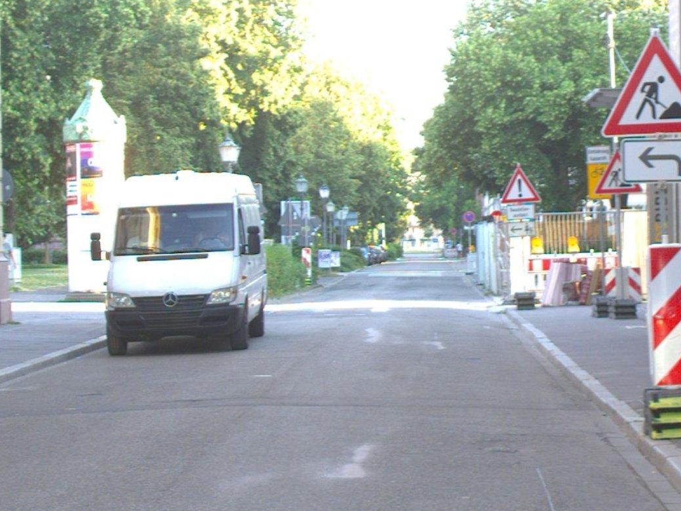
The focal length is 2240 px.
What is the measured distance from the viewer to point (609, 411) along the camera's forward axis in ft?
66.5

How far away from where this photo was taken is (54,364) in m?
27.4

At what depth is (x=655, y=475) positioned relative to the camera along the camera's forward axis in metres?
14.9

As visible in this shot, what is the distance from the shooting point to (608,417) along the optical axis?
19207mm

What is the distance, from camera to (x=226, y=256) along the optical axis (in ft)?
99.2

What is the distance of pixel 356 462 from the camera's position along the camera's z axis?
49.5 feet

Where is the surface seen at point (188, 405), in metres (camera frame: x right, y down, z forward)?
(-1.39, 1.37, 20.57)

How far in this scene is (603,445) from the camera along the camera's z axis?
664 inches

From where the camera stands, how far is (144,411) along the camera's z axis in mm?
20001

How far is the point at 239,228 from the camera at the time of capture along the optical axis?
3162 centimetres

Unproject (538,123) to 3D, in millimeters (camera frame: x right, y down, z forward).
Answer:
(7047, -4679, 79861)
